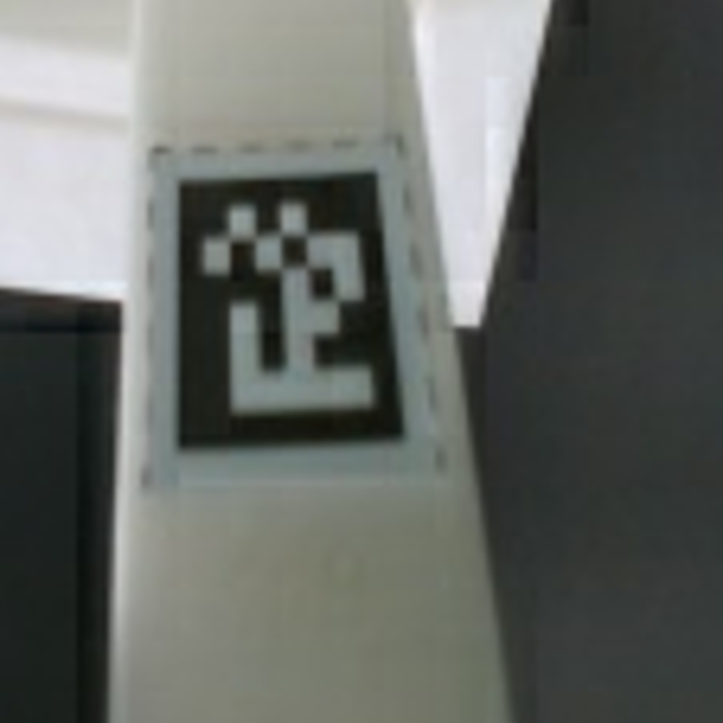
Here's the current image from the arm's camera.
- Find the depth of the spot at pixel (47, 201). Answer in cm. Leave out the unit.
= 16.6
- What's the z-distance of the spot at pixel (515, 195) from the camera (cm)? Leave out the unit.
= 21.3
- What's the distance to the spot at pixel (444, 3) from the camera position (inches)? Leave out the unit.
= 6.4
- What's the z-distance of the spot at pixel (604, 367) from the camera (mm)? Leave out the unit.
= 234
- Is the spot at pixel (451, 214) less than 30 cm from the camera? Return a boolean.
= true
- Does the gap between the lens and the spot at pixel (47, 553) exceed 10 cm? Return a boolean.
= true
